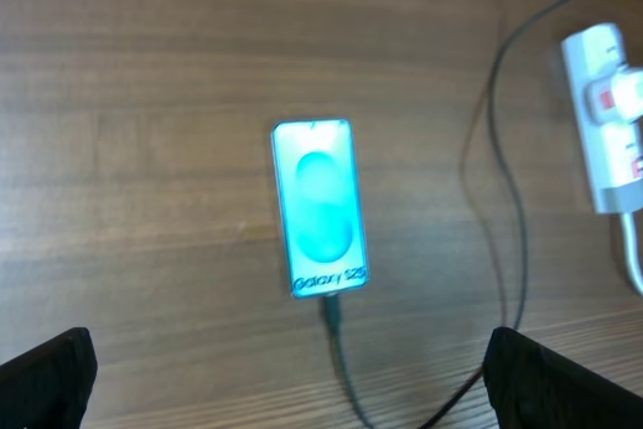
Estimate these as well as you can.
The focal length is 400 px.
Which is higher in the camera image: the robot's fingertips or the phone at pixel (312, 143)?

The phone at pixel (312, 143).

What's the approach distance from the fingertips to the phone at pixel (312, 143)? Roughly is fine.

0.26 meters.

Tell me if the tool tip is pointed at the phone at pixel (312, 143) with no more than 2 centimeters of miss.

No.

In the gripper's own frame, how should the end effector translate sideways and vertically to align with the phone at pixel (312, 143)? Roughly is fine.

0.02 meters to the right, then 0.03 meters down.

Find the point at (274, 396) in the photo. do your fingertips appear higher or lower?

Higher.

